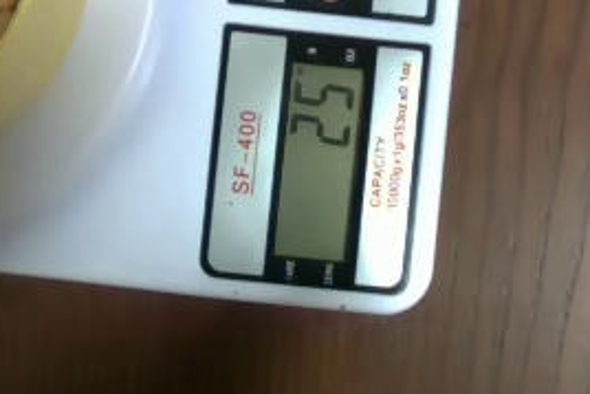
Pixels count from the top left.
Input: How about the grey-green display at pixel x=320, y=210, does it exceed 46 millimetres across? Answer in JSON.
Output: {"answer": false}
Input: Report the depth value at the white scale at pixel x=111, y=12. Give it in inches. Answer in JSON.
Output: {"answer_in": 7.3}
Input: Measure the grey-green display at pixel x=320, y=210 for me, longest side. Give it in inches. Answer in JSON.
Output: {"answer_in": 2.1}
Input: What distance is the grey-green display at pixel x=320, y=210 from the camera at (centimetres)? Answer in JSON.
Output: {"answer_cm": 19.4}
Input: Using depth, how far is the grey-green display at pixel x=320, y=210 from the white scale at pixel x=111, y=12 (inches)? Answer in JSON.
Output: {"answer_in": 3.0}
